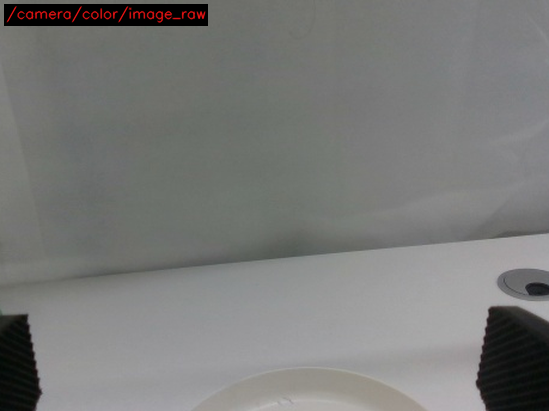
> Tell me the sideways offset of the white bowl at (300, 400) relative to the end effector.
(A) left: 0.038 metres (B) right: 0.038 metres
(B)
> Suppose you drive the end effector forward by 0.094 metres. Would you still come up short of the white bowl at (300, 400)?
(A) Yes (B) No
(A)
